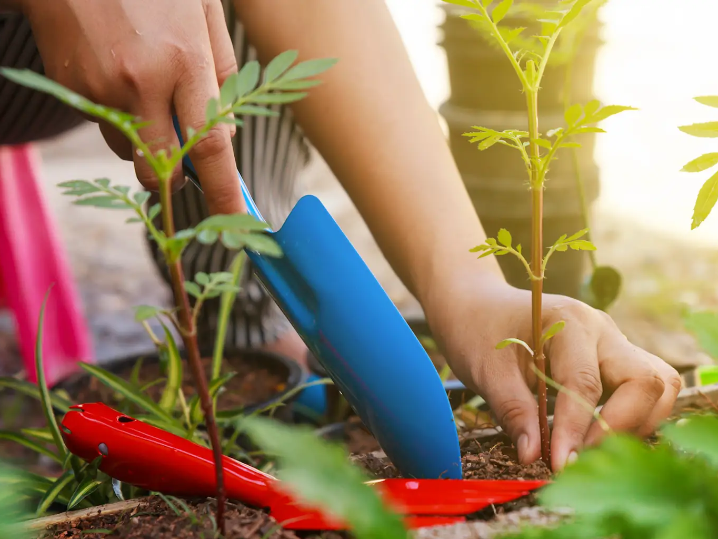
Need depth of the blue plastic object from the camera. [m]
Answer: 0.560 m
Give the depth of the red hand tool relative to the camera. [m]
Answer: 0.526 m
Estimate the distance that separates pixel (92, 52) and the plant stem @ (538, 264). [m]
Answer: 0.244 m
